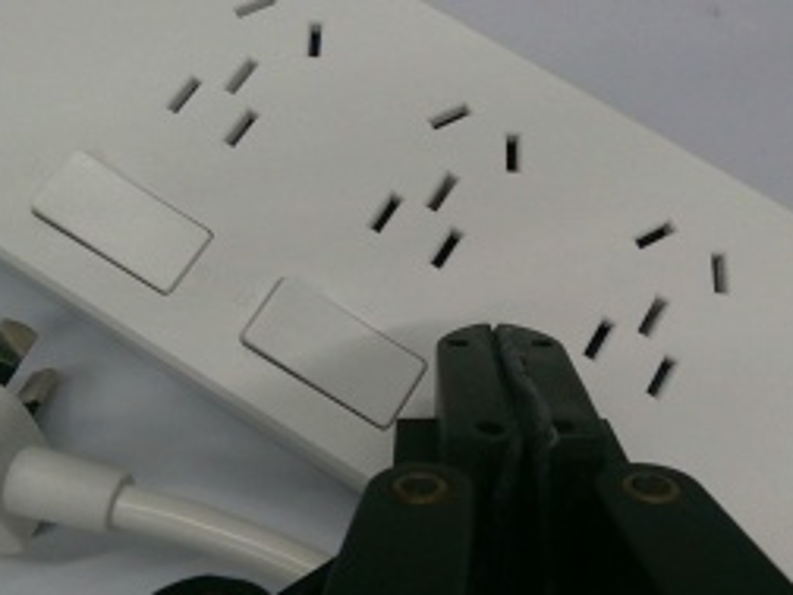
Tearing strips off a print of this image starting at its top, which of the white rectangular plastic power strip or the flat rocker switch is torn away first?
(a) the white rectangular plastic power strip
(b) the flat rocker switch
a
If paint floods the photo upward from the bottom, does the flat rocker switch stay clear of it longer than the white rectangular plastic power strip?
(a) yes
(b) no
b
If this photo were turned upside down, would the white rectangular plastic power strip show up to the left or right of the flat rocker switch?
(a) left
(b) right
a
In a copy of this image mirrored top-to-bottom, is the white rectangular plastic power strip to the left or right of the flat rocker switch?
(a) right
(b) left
a
